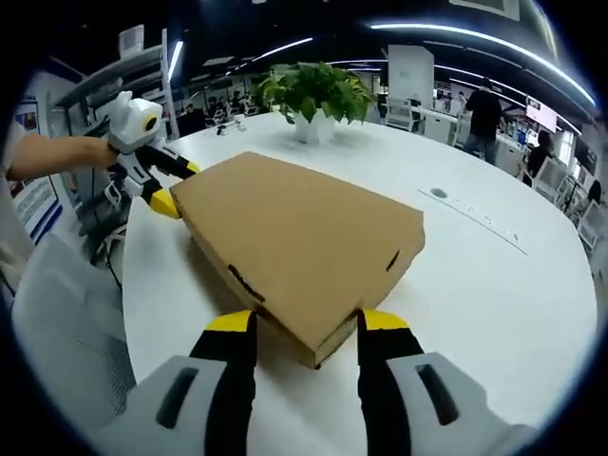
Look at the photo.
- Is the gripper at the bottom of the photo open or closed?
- Open
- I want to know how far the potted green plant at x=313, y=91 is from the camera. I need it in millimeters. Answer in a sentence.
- The distance from the camera to the potted green plant at x=313, y=91 is 503 mm.
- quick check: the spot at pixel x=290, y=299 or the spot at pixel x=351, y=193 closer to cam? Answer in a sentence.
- From the camera's viewpoint, the closer of the spot at pixel x=290, y=299 and the spot at pixel x=351, y=193 is the spot at pixel x=290, y=299.
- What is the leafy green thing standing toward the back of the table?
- It is a plant in a white pot.
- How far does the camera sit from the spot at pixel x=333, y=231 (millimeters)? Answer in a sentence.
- The range from the camera to the spot at pixel x=333, y=231 is 147 mm.
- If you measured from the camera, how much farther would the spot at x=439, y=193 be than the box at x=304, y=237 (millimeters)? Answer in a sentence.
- The distance from the camera to the spot at x=439, y=193 exceeds that to the box at x=304, y=237 by 223 mm.
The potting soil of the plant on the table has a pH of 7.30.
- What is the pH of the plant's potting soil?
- 7.30
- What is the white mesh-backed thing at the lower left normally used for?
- Sitting on
